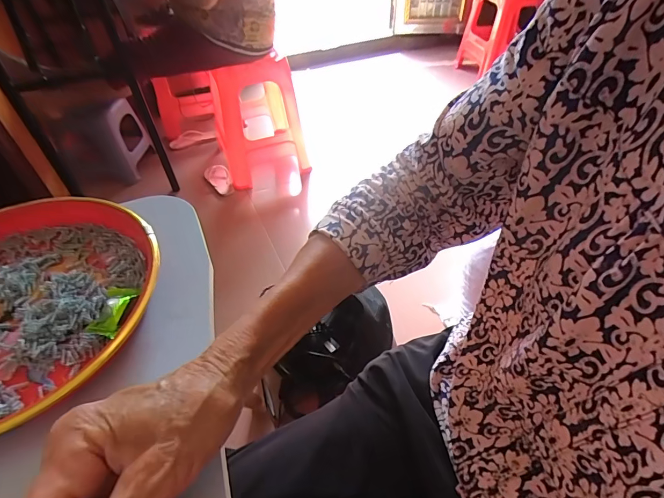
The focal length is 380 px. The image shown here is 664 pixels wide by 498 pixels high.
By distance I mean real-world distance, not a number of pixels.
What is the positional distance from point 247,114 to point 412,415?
6.281ft

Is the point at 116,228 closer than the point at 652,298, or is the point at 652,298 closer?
the point at 652,298

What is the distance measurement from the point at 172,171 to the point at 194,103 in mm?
384

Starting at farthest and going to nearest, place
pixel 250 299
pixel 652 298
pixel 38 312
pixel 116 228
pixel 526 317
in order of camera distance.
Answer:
pixel 250 299, pixel 116 228, pixel 38 312, pixel 526 317, pixel 652 298

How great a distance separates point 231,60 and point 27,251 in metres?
1.283

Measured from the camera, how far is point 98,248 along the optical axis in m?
0.346

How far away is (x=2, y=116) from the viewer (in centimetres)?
135.2

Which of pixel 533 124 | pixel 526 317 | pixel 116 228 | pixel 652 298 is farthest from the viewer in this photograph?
pixel 116 228

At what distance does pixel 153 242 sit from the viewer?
32.4cm

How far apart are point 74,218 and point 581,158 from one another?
0.416 meters

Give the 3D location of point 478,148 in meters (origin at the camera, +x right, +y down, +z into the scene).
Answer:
(0.099, -0.068, 0.256)

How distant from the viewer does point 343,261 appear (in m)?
0.283

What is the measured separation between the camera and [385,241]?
0.973 ft

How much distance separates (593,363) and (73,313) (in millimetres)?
356

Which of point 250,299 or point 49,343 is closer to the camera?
point 49,343

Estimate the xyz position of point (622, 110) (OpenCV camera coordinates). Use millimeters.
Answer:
(144, -68, 187)

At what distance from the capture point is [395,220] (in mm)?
301

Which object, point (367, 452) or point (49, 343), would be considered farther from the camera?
point (367, 452)

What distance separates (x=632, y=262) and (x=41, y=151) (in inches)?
73.80

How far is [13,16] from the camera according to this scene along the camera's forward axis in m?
1.412

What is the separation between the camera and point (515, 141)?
239mm

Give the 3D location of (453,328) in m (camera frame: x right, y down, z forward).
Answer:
(0.139, 0.091, 0.432)

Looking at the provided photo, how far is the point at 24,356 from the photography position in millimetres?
271
